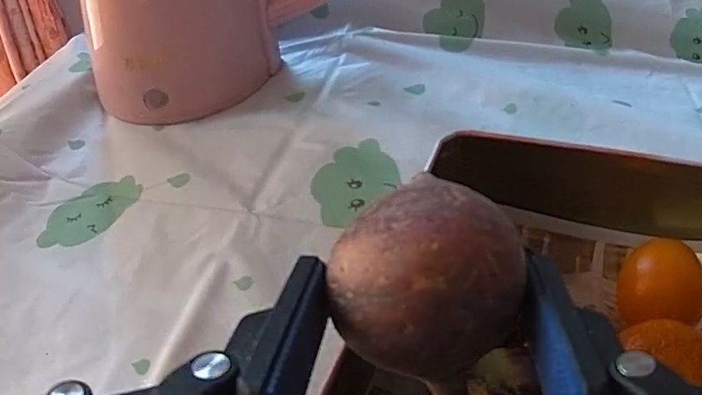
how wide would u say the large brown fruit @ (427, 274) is approximately 0.044 metres
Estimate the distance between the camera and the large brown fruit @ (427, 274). approximately 0.096 metres
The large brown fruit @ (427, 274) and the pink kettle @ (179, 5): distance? approximately 0.253 metres
